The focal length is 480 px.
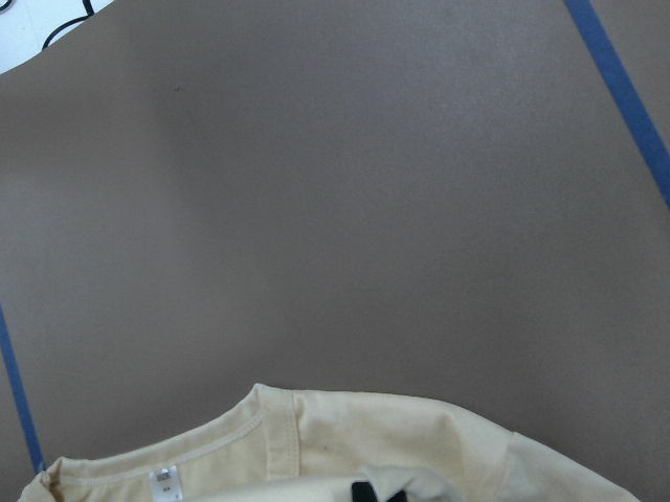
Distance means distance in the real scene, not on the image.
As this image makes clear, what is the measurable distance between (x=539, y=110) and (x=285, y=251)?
15.0 cm

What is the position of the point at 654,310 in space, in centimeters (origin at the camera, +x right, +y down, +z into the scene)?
(14.4, 2.8, 21.8)

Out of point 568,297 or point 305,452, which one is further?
point 305,452

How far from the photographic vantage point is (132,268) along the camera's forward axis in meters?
0.303

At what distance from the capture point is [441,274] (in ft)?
0.811

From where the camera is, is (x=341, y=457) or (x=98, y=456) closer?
(x=341, y=457)

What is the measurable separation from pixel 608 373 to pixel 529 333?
0.126 ft

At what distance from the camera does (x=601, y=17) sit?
0.755 feet

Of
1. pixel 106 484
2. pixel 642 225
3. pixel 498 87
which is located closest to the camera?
pixel 642 225

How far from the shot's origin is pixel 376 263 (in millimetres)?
257

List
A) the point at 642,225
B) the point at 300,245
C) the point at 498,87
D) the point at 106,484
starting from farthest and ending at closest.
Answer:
1. the point at 106,484
2. the point at 300,245
3. the point at 498,87
4. the point at 642,225

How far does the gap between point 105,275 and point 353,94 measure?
0.629 feet

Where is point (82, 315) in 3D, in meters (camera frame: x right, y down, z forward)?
(-0.164, 0.043, 0.313)

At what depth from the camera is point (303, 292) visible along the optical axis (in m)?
0.268

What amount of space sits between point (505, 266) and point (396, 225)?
5.8 centimetres

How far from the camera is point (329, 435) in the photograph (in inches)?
9.97

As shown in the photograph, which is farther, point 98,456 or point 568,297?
point 98,456

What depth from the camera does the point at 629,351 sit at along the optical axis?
22.1cm

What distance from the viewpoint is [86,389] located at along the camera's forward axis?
309mm

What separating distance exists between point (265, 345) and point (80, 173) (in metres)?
0.172

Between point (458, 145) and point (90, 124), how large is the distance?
0.774 feet

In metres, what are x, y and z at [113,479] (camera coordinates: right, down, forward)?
(-0.137, 0.141, 0.296)

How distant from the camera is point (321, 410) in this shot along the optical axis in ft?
0.834
